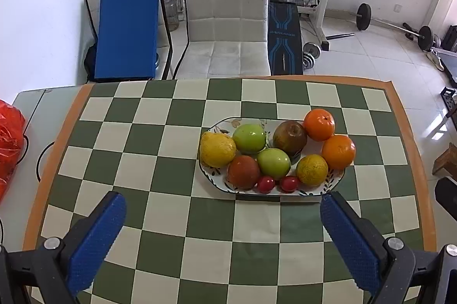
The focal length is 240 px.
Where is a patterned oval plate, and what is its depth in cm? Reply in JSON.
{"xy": [216, 175], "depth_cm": 41.5}
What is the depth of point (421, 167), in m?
0.399
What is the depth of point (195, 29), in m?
1.110
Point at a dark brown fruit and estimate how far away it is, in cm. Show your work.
Position in the image: (290, 135)
Edge pixels: (276, 128), (304, 146)
Apparent size = sqrt((304 - 276)**2 + (146 - 128)**2) = 33 px
True size ~ 5.9 cm
Depth = focal length * true size / apparent size = 240 * 5.9 / 33 = 42.9 cm
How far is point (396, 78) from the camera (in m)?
1.586
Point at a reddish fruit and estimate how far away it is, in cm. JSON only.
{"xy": [266, 182], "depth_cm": 37.5}
